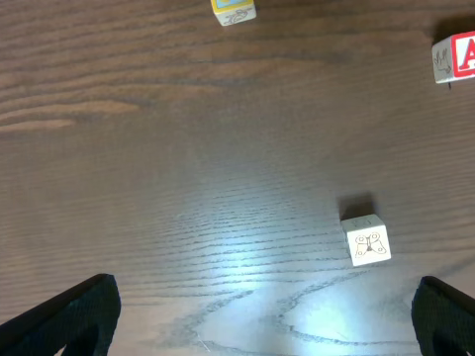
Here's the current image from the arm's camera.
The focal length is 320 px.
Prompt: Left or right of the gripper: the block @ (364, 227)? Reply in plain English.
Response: Right.

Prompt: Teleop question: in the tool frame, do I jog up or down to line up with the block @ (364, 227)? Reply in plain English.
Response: Move the gripper down.

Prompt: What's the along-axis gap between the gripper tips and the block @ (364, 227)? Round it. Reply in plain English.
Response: About 14 cm.

